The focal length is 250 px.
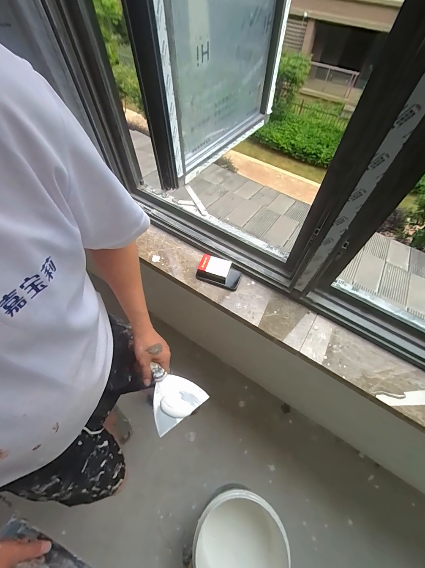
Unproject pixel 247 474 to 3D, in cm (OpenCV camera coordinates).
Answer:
(16.0, 86.4, 112.3)

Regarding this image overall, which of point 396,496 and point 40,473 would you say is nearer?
point 40,473

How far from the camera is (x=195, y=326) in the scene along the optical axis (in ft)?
4.67

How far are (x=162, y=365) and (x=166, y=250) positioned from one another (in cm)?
38.4

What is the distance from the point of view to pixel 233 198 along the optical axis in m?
1.77

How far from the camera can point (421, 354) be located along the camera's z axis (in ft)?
2.03

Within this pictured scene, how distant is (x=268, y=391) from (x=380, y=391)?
75.0 centimetres

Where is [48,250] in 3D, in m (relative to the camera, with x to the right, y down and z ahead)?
(-0.149, -0.030, 0.225)

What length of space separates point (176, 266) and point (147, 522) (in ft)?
3.70

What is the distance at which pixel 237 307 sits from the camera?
2.308 ft

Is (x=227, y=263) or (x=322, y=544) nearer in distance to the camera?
(x=227, y=263)

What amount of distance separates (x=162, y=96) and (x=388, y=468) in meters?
1.66

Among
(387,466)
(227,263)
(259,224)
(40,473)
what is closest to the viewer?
(40,473)

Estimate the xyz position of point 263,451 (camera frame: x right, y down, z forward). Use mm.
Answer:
(241, 791, 1172)

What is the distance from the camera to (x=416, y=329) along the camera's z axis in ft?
2.04

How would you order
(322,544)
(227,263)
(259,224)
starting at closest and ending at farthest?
(227,263)
(322,544)
(259,224)

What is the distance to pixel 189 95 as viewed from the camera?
2.169ft

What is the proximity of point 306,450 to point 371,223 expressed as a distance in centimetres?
116.6

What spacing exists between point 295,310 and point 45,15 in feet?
2.75

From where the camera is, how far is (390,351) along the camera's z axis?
639 millimetres

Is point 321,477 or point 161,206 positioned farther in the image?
point 321,477

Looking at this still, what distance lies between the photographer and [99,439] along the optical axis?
0.62 m

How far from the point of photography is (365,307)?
25.62 inches
